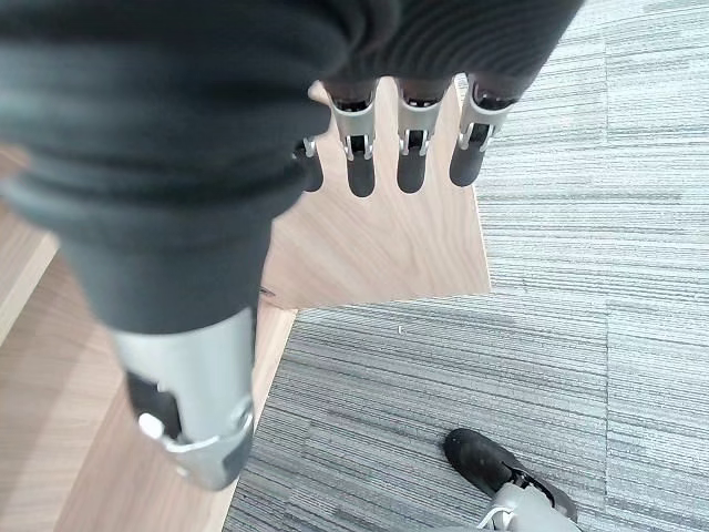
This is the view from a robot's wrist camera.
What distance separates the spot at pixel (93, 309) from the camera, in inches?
2.4 in.
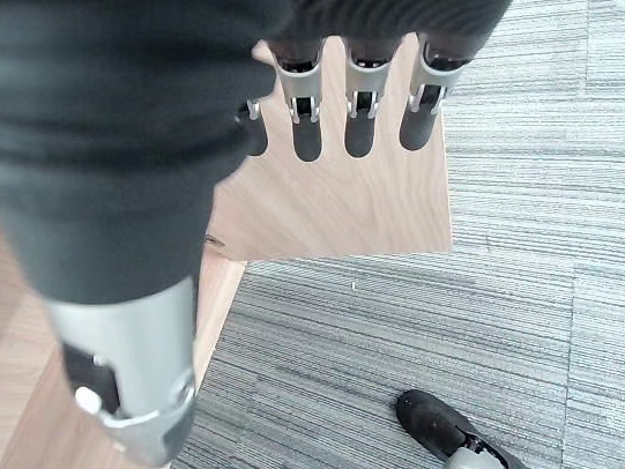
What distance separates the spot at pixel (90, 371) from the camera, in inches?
2.4 in.
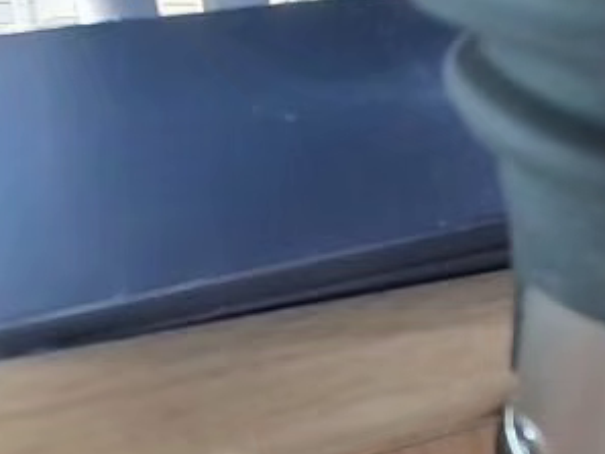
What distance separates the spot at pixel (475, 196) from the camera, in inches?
3.8 in.
